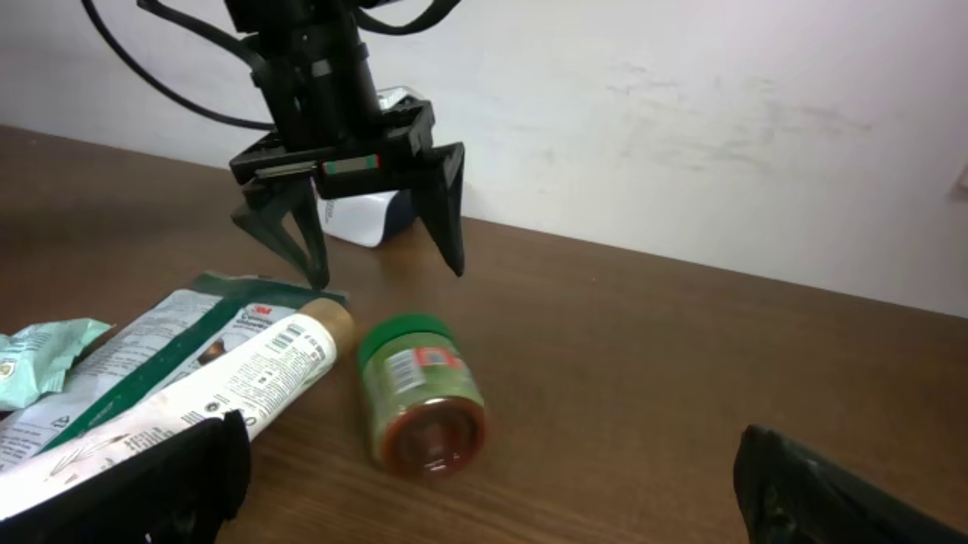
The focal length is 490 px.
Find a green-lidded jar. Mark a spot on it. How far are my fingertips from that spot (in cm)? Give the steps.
Where the fingertips would meet: pixel (478, 450), depth ≈ 9.5 cm
Green-lidded jar: pixel (428, 416), depth ≈ 26.2 cm
Forward = object depth − fingertip depth = 26.2 − 9.5 = 16.7 cm
Right of the fingertips ≈ -2.7 cm
Down from the fingertips ≈ 4.3 cm
Distance = √(forward² + right² + down²) = √(16.7² + (-2.7)² + 4.3²) = 17.5 cm
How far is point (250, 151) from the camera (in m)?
0.275
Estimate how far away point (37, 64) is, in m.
0.735
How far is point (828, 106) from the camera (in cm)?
49.8
